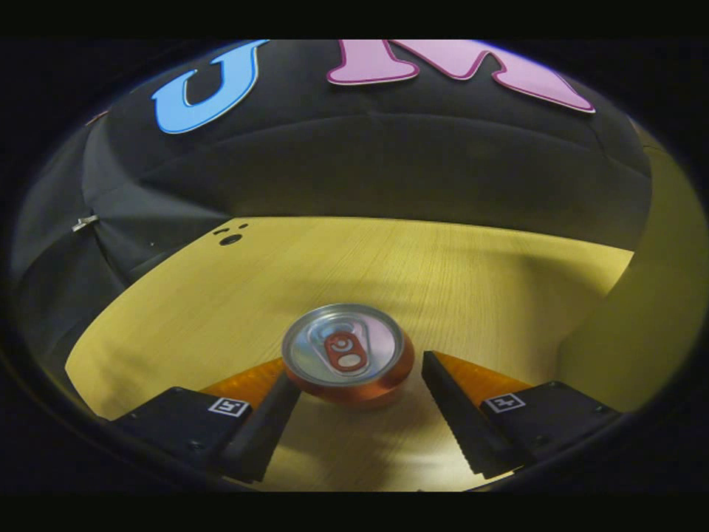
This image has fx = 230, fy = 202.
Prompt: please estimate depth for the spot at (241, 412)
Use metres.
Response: 0.058 metres

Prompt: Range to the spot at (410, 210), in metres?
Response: 0.408 metres

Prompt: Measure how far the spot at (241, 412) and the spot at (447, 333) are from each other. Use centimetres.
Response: 19.4 centimetres

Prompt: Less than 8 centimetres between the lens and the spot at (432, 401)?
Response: no

